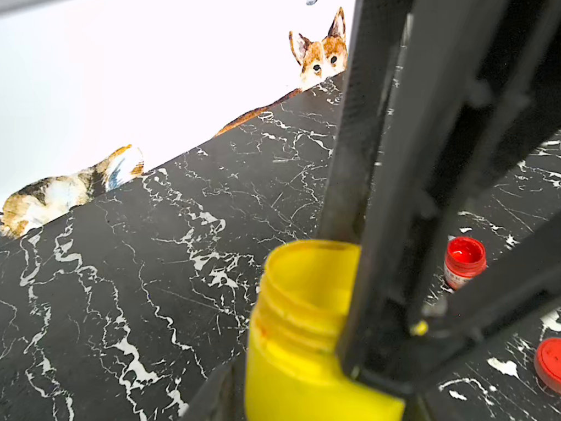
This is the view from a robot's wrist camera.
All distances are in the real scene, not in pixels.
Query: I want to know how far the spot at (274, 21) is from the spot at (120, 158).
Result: Best guess: 13.4 inches.
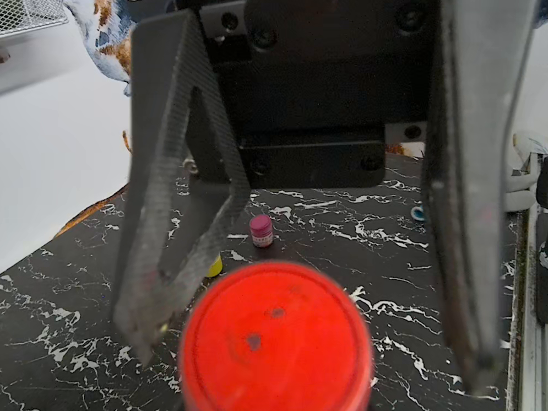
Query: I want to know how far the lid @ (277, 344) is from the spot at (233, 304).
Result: Best guess: 0.4 inches.
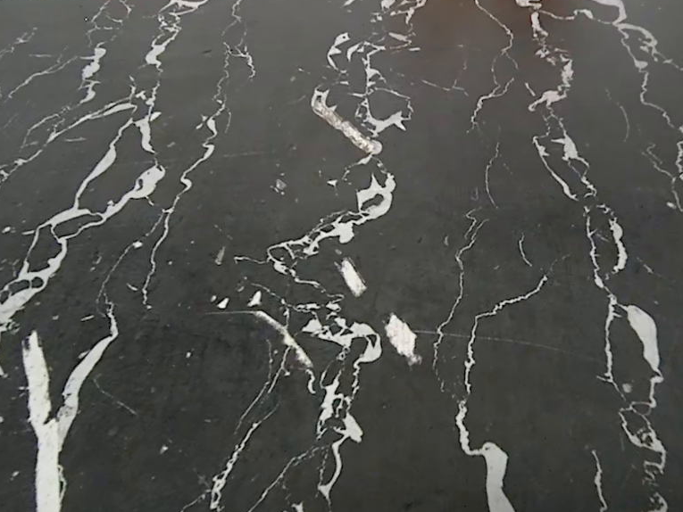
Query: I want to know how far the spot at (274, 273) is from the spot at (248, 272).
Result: Best guess: 0.4 inches.
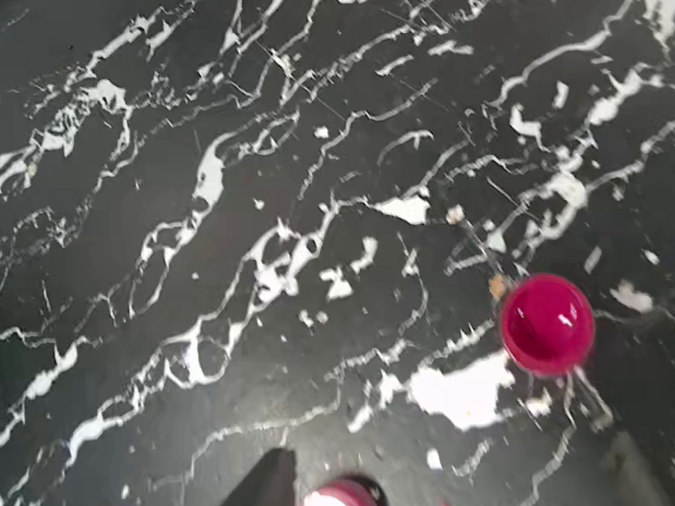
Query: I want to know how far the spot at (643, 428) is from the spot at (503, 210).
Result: Best guess: 3.6 inches.
